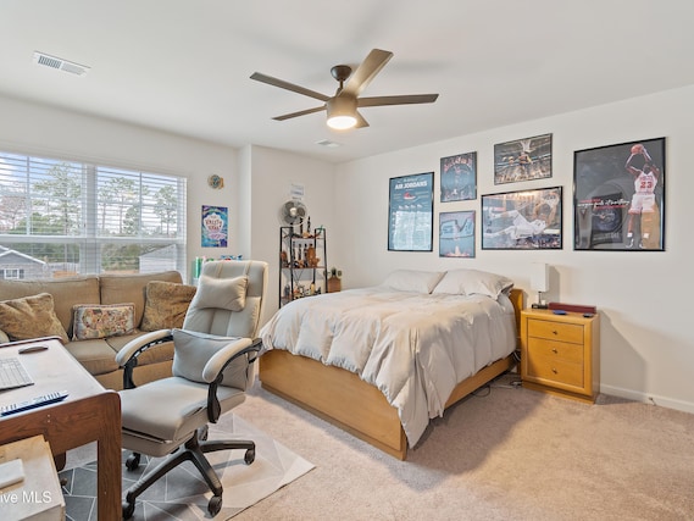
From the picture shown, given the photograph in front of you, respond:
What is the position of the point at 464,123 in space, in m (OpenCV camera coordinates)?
(1.20, -1.41, 3.83)

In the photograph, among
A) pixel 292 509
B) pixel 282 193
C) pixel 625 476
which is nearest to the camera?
pixel 292 509

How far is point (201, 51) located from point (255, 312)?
176 centimetres

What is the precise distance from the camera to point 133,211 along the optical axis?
3.86 meters

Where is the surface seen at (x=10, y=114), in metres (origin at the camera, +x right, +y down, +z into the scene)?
(-2.92, -1.27, 3.03)

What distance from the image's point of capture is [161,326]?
3.30 meters

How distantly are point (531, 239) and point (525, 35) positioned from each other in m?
2.05

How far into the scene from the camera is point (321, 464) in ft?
7.10

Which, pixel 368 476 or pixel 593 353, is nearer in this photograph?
pixel 368 476

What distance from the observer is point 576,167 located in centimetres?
350

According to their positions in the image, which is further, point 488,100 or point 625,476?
point 488,100

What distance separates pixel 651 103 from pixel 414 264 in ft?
8.66

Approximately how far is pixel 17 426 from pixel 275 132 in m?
3.55

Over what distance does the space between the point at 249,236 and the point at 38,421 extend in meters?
3.55

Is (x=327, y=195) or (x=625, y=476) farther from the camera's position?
(x=327, y=195)

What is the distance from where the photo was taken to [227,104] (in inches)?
127

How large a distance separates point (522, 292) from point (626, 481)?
6.46 ft

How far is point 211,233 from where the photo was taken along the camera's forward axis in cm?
446

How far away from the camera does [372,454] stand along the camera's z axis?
2.28 meters

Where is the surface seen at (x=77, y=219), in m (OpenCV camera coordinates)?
(-2.64, -0.41, 3.46)

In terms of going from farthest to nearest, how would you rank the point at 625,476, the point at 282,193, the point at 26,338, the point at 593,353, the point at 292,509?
the point at 282,193
the point at 593,353
the point at 26,338
the point at 625,476
the point at 292,509

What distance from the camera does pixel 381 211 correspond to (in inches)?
198

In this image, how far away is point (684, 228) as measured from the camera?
3.02m
